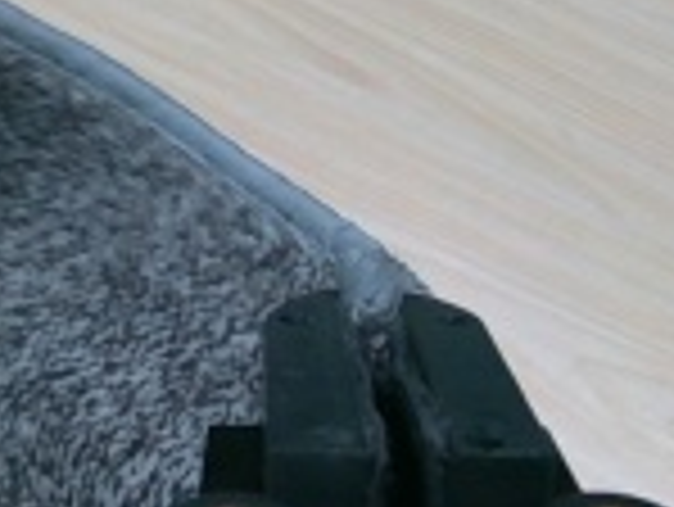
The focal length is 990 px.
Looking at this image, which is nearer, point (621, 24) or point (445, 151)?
point (445, 151)

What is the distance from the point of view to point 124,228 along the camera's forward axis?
13.7 cm

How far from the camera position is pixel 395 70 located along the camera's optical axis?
33.6 cm

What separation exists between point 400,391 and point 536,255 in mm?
200

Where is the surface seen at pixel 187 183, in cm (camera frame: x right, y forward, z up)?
(-2.0, 13.0, 0.9)

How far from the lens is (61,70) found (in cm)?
14.1

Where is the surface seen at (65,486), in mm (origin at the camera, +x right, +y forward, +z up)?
(-39, 138, -34)

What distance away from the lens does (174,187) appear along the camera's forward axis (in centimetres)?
13.2

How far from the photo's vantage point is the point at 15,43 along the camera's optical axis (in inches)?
5.58

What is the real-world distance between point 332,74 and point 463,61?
0.045 m

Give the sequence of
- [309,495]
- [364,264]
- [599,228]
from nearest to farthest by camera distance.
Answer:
[309,495] < [364,264] < [599,228]

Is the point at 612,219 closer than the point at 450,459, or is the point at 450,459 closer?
the point at 450,459

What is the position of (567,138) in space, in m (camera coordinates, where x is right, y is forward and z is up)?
(0.072, 0.314, 0.036)

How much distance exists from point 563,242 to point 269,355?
0.209 metres

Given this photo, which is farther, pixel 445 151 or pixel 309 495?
pixel 445 151

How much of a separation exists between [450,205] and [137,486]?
18.6 centimetres

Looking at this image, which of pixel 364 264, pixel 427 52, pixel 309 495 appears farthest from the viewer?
pixel 427 52

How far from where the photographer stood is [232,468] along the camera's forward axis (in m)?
0.084

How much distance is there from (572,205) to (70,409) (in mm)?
193

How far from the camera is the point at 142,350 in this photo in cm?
13.1

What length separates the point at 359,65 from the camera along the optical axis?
1.108 ft

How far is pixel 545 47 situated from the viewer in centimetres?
34.3

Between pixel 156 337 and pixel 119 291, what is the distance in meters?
0.011
